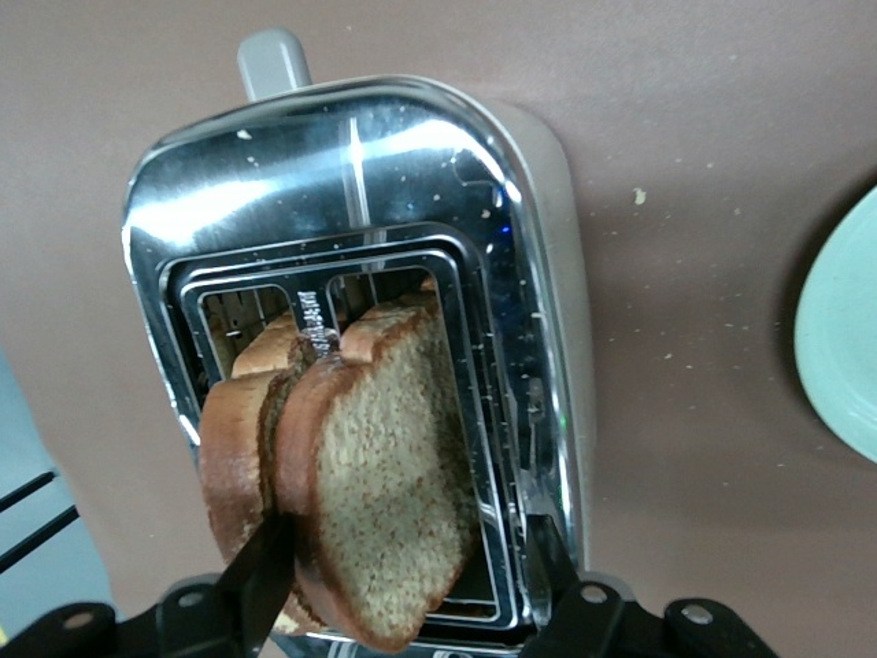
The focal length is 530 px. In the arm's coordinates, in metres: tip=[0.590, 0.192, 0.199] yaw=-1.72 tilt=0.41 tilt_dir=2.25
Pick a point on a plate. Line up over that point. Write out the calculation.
Plate: pixel (836, 322)
Where the gripper would land: (426, 500)
Offset right in the picture: about 0.178 m
Offset up in the picture: about 0.012 m
Picture right, in the arm's axes = (cos(yaw), sin(yaw)) = (cos(-1.72), sin(-1.72)) = (-0.149, -0.989)
Picture up, in the arm's axes = (-sin(yaw), cos(yaw)) = (0.989, -0.149)
Move = offset right * picture right + offset up * picture up = 0.178 * (-0.149, -0.989) + 0.012 * (0.989, -0.149) = (-0.015, -0.178) m
New position = tip + move = (0.590, 0.192) + (-0.015, -0.178) = (0.575, 0.014) m
Distance to move = sqrt((-0.015)^2 + (-0.178)^2) = 0.179 m
Lined up before the move (within 0.02 m)? 0.179 >= 0.02, so no
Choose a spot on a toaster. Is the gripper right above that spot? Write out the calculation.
Toaster: pixel (315, 202)
Where the gripper would land: (426, 500)
Offset right in the picture: about -0.034 m
Offset up in the picture: about 0.097 m
Picture right, in the arm's axes = (cos(yaw), sin(yaw)) = (cos(-1.72), sin(-1.72)) = (-0.149, -0.989)
Picture up, in the arm's axes = (-sin(yaw), cos(yaw)) = (0.989, -0.149)
Move = offset right * picture right + offset up * picture up = -0.034 * (-0.149, -0.989) + 0.097 * (0.989, -0.149) = (0.101, 0.019) m
New position = tip + move = (0.590, 0.192) + (0.101, 0.019) = (0.691, 0.211) m
Distance to move = sqrt(0.101^2 + 0.019^2) = 0.103 m
Lined up (within 0.02 m)? 0.103 >= 0.02, so no
